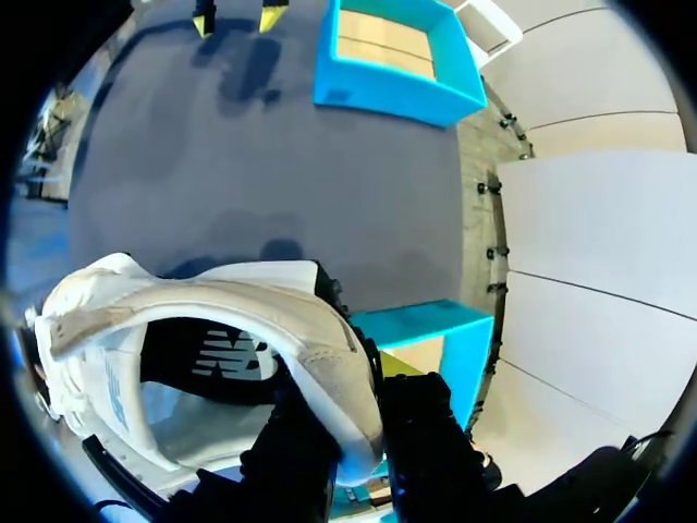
Which is nearer to the camera, would you say: the surface at 467,413 or the surface at 423,333?
the surface at 423,333

The surface at 543,359 — depth, in millimetres?
1241mm

Check: the surface at 265,193 nearer than 700mm to camera? Yes or no?
yes

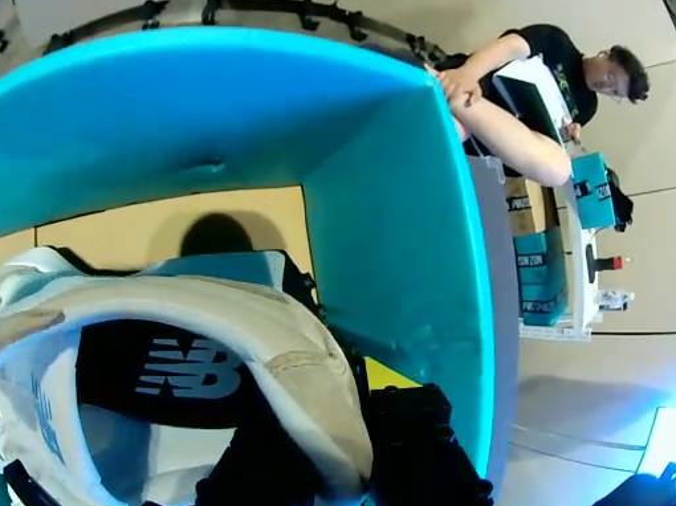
Which is nearer to the camera, would you say: the surface at 231,103 or the surface at 316,241?
the surface at 231,103

The surface at 117,232 — depth, in millimetres?
139mm

Check: the surface at 320,227 nearer than 360mm to camera? Yes or no?
yes

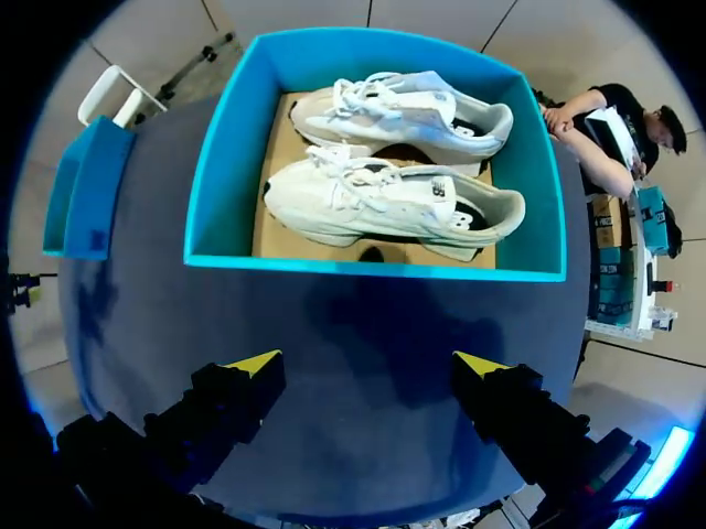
Which is nearer to the camera, would you say: the surface at 319,355 or the shoes at 385,200?
the shoes at 385,200

The surface at 552,328 — depth, in millimetres?
335mm

Check: the surface at 363,339 nearer than 700mm to camera? Yes or no?
yes

